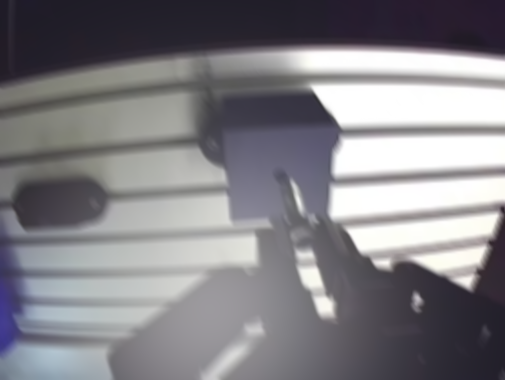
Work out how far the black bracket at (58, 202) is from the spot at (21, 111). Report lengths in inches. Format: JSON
{"result_in": 4}
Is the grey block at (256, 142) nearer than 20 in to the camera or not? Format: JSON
{"result": true}
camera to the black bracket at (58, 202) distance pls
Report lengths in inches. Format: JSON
{"result_in": 13}
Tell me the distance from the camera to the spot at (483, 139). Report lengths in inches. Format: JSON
{"result_in": 13}
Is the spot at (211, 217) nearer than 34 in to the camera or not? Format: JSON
{"result": true}
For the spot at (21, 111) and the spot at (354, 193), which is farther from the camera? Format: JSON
{"result": "spot at (354, 193)"}
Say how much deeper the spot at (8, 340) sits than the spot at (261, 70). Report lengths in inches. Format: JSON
{"result_in": 4}
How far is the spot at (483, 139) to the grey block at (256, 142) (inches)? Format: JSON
{"result_in": 10}
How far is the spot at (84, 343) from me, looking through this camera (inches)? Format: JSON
{"result_in": 18}
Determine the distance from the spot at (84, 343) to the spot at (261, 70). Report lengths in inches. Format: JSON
{"result_in": 17}
